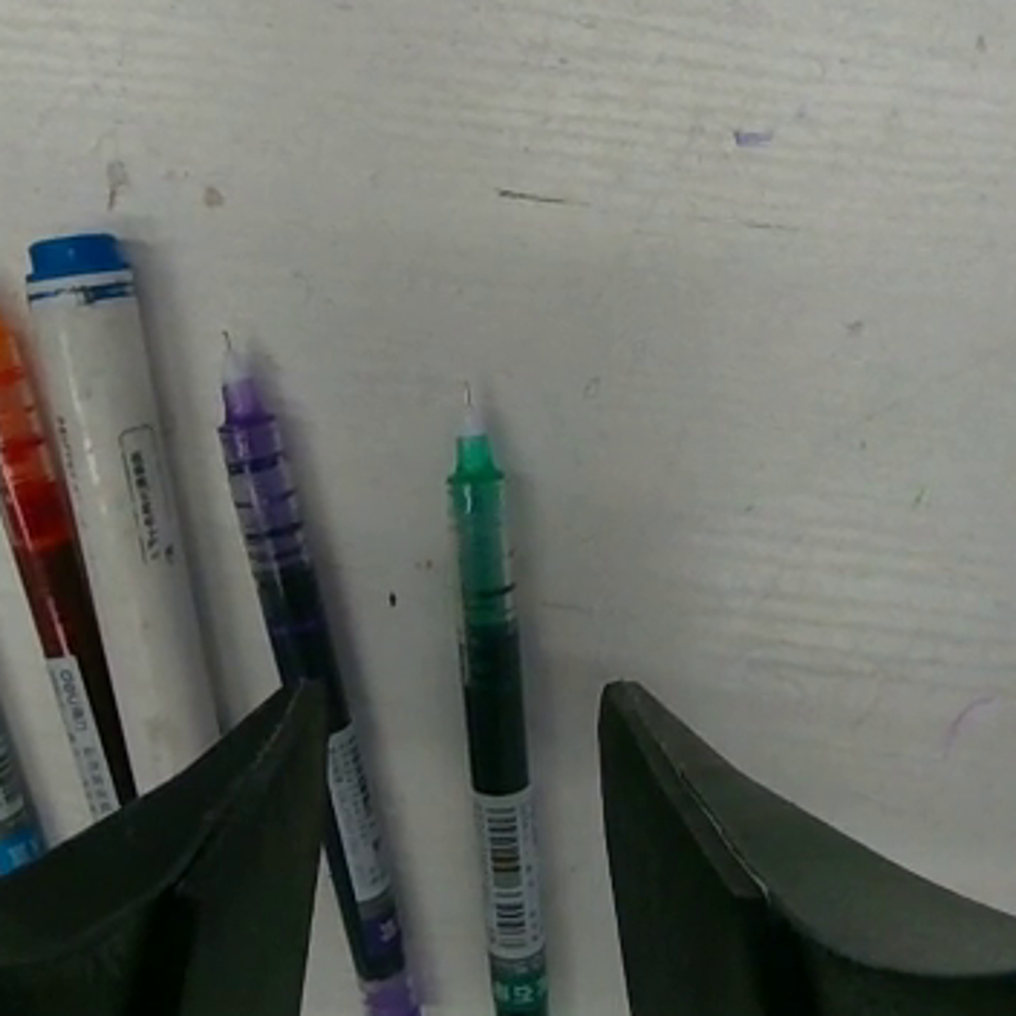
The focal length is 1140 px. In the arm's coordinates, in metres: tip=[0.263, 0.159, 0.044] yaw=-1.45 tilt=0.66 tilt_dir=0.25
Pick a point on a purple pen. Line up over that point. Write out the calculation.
Purple pen: at (264, 497)
Going straight down, the gripper lands at: (478, 601)
Offset right in the picture: about -0.033 m
Offset up in the picture: about 0.016 m
Picture right, in the arm's axes = (cos(yaw), sin(yaw)) = (cos(-1.45), sin(-1.45)) = (0.121, -0.993)
Picture up, in the arm's axes = (-sin(yaw), cos(yaw)) = (0.993, 0.121)
Move = offset right * picture right + offset up * picture up = -0.033 * (0.121, -0.993) + 0.016 * (0.993, 0.121) = (0.012, 0.035) m
Goal = tip + move = (0.263, 0.159) + (0.012, 0.035) = (0.275, 0.194) m
Length of the move = sqrt(0.012^2 + 0.035^2) = 0.037 m
Already lined up (within 0.02 m)? 0.037 >= 0.02, so no
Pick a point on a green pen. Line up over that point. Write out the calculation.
Green pen: at (477, 489)
Going straight down, the gripper lands at: (478, 601)
Offset right in the picture: about -0.001 m
Offset up in the picture: about 0.017 m
Picture right, in the arm's axes = (cos(yaw), sin(yaw)) = (cos(-1.45), sin(-1.45)) = (0.121, -0.993)
Picture up, in the arm's axes = (-sin(yaw), cos(yaw)) = (0.993, 0.121)
Move = offset right * picture right + offset up * picture up = -0.001 * (0.121, -0.993) + 0.017 * (0.993, 0.121) = (0.017, 0.003) m
Goal = tip + move = (0.263, 0.159) + (0.017, 0.003) = (0.280, 0.162) m
Length of the move = sqrt(0.017^2 + 0.003^2) = 0.017 m
Already lined up (within 0.02 m)? 0.017 < 0.02, so yes
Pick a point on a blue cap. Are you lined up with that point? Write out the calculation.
Blue cap: at (64, 258)
Going straight down, the gripper lands at: (478, 601)
Offset right in the picture: about -0.059 m
Offset up in the picture: about 0.052 m
Picture right, in the arm's axes = (cos(yaw), sin(yaw)) = (cos(-1.45), sin(-1.45)) = (0.121, -0.993)
Picture up, in the arm's axes = (-sin(yaw), cos(yaw)) = (0.993, 0.121)
Move = offset right * picture right + offset up * picture up = -0.059 * (0.121, -0.993) + 0.052 * (0.993, 0.121) = (0.044, 0.065) m
Goal = tip + move = (0.263, 0.159) + (0.044, 0.065) = (0.307, 0.224) m
Length of the move = sqrt(0.044^2 + 0.065^2) = 0.078 m
Lined up (within 0.02 m)? 0.078 >= 0.02, so no
